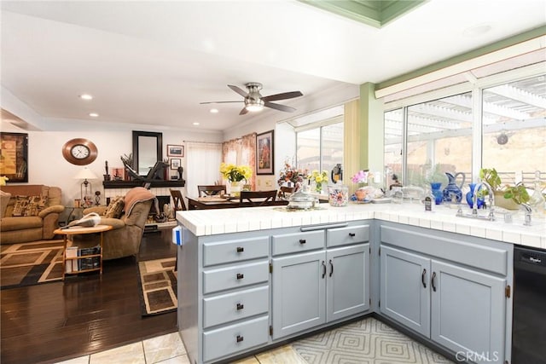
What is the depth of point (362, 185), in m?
2.947
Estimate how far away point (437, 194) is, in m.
2.598
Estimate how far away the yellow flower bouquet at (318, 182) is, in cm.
278.7
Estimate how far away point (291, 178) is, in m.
2.480
